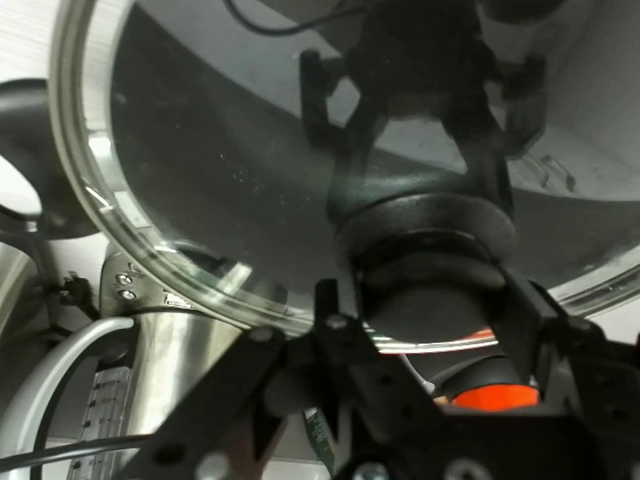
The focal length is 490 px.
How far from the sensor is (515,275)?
0.155 metres

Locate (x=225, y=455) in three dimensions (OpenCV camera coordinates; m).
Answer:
(-0.017, 0.038, 0.086)

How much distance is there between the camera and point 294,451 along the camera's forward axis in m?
0.616

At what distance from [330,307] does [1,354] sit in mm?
318

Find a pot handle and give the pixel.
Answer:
(7, 160)

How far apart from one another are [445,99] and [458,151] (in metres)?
0.021

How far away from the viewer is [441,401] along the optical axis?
548mm

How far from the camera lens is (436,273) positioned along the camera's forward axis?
6.00 inches

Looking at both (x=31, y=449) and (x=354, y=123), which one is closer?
(x=354, y=123)

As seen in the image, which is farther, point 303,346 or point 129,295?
point 129,295

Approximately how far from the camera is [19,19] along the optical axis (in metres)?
0.265

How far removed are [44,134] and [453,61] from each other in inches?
5.89

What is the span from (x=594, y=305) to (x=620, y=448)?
181 mm

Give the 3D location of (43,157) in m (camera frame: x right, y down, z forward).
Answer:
(-0.107, -0.032, 0.193)

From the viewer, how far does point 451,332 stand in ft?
0.552

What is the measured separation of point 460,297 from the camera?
0.506 feet

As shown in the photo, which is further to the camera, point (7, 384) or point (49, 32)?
point (7, 384)

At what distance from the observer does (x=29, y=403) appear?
0.338 meters
